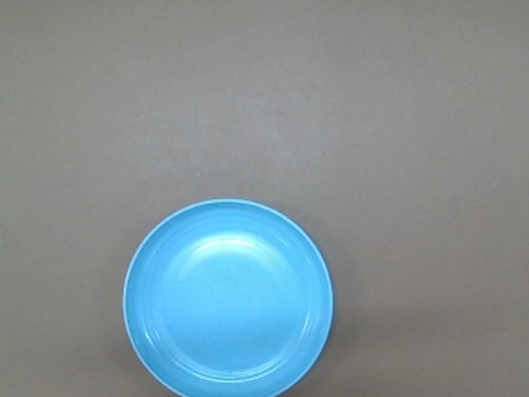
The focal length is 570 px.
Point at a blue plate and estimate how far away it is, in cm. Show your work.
Position in the image: (227, 297)
Edge pixels: (124, 303), (332, 303)
Size in the image = 332 - 124 = 208 px
Actual size: about 19.6 cm
Distance = focal length * actual size / size in the image = 570 * 19.6 / 208 = 53.7 cm
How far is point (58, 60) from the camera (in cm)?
53.8
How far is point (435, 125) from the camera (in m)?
0.543
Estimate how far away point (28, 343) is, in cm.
55.7
